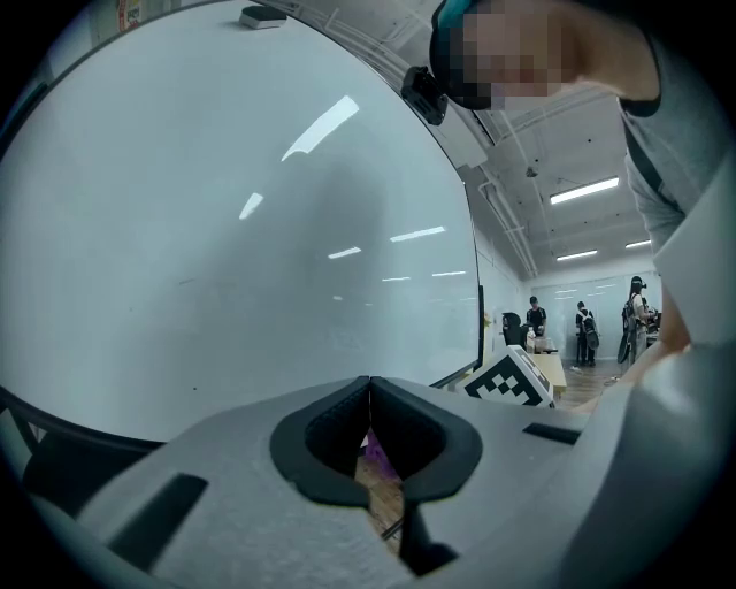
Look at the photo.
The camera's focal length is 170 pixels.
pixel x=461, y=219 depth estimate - 60.5 cm
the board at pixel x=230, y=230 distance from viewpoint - 12.3 cm
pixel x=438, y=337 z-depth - 36.3 cm
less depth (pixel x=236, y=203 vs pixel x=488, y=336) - Pixel x=236, y=203
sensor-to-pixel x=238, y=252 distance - 12.8 cm
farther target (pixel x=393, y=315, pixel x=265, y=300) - Pixel x=393, y=315
